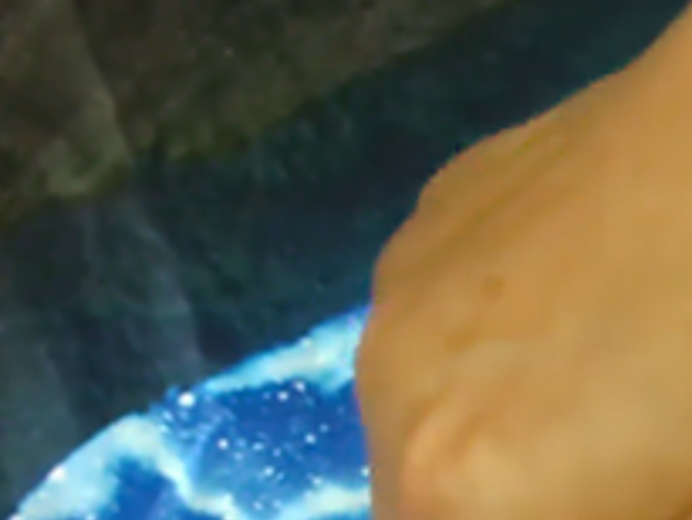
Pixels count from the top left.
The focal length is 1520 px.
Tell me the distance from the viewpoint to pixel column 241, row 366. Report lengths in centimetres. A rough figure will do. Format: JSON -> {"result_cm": 36}
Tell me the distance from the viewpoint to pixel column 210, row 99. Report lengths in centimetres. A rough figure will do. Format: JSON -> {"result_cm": 36}
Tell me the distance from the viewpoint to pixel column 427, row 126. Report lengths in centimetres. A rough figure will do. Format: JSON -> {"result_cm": 36}
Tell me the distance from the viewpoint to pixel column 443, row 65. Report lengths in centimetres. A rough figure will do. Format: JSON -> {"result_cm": 36}
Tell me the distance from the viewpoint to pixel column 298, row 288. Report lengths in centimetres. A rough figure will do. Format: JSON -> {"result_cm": 36}
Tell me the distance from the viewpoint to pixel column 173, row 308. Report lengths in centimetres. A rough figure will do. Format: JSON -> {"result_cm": 36}
